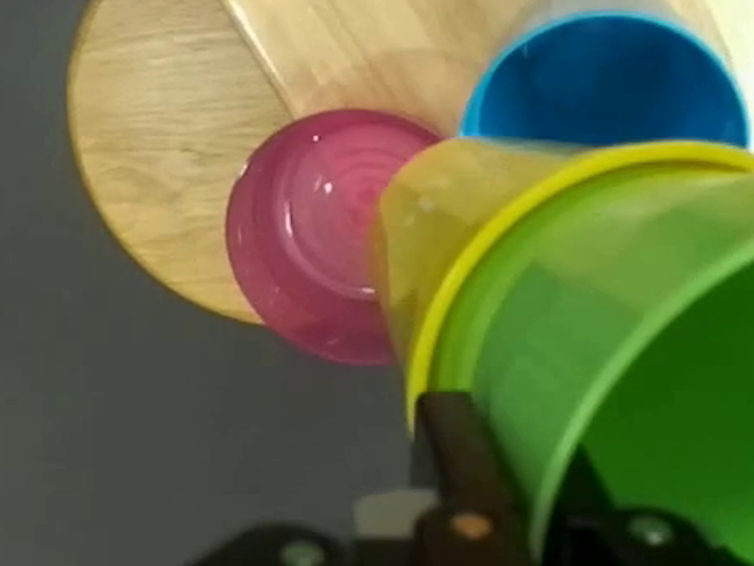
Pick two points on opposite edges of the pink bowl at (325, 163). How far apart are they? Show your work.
Real span ~ 10.9 cm
Edges: (297, 345), (344, 110)
Apparent span = sqrt((344 - 297)**2 + (345 - 110)**2) = 240 px
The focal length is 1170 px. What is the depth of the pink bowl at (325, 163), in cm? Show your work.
Distance = focal length * real span / apparent span = 1170 * 10.9 / 240 = 53.1 cm
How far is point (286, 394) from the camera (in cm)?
180.5
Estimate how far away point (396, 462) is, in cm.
181.8
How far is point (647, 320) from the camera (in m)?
0.135
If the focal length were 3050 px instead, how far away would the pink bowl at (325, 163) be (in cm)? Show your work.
Distance = focal length * real span / apparent span = 3050 * 10.9 / 240 = 138.5 cm
